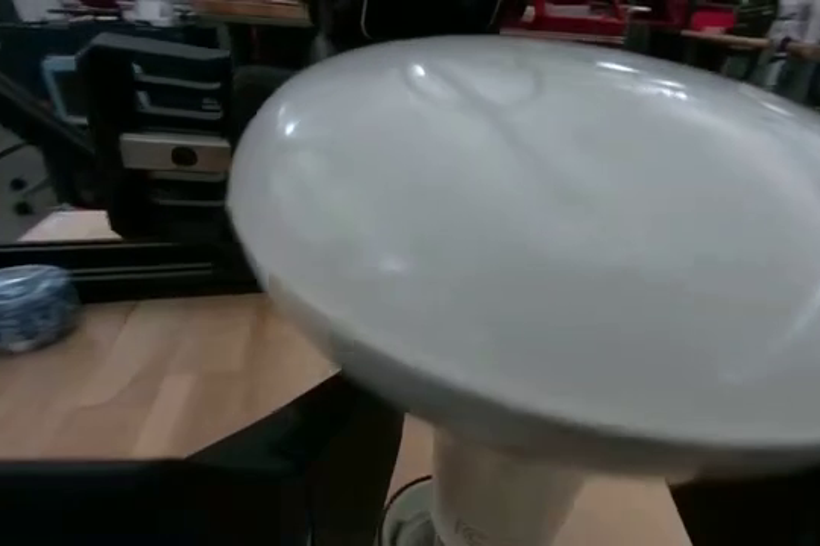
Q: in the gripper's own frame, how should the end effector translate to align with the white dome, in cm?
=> Right 0.7 cm, then up 3.5 cm
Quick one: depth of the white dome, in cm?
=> 6.3 cm
